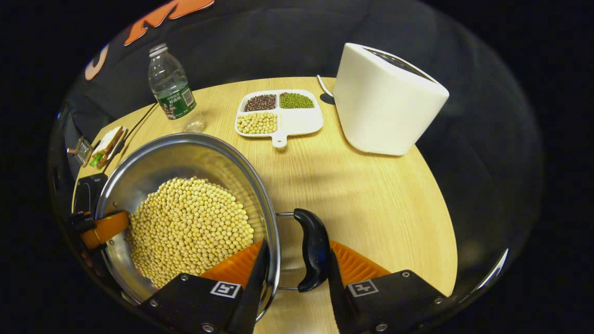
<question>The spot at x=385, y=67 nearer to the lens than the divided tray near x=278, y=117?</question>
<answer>yes</answer>
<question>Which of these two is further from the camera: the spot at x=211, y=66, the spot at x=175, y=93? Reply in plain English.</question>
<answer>The farther one is the spot at x=211, y=66.</answer>
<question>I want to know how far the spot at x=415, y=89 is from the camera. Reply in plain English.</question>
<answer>Its depth is about 127 mm.</answer>
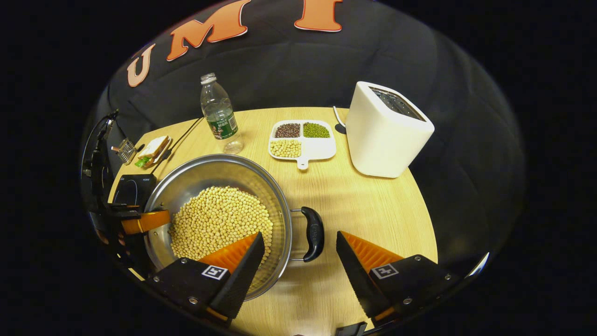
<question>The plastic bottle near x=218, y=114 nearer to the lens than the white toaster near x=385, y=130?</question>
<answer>no</answer>
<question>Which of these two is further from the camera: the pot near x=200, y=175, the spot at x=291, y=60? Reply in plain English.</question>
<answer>The farther one is the spot at x=291, y=60.</answer>
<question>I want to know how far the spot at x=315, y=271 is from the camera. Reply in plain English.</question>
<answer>Its depth is about 171 mm.</answer>
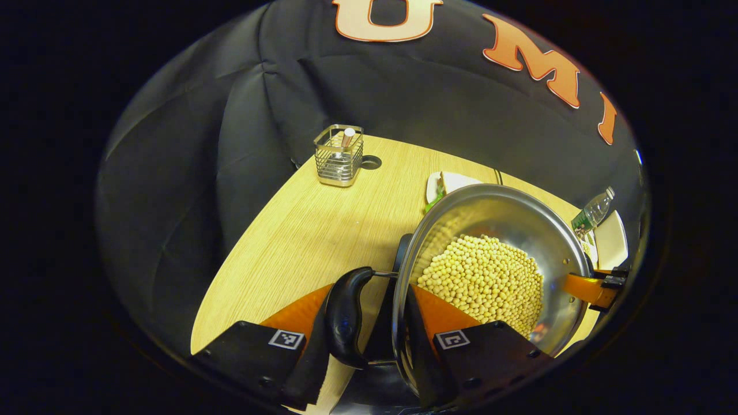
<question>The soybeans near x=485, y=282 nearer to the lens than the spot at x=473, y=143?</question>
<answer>yes</answer>
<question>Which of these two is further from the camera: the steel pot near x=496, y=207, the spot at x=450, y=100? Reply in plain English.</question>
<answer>The farther one is the spot at x=450, y=100.</answer>
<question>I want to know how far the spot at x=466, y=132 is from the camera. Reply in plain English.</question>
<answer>Its depth is about 405 mm.</answer>
